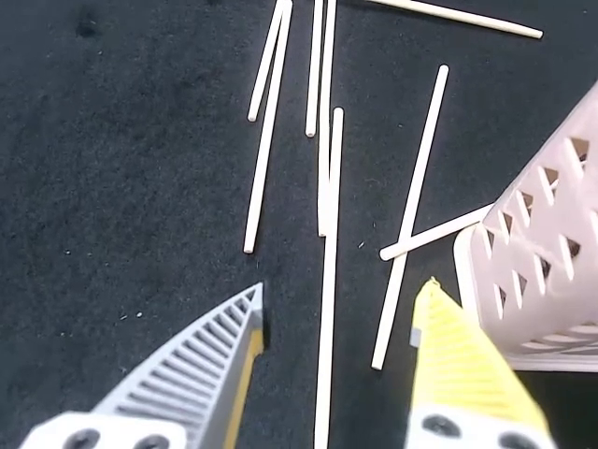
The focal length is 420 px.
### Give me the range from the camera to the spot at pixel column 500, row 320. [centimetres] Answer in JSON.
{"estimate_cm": 17.3}

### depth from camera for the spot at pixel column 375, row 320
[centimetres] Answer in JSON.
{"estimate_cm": 20.1}

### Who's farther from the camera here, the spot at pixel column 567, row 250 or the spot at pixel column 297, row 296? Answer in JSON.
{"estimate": "spot at pixel column 297, row 296"}

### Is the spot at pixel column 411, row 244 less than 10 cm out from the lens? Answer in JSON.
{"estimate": false}

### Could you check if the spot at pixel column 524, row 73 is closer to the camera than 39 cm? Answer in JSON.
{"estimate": true}

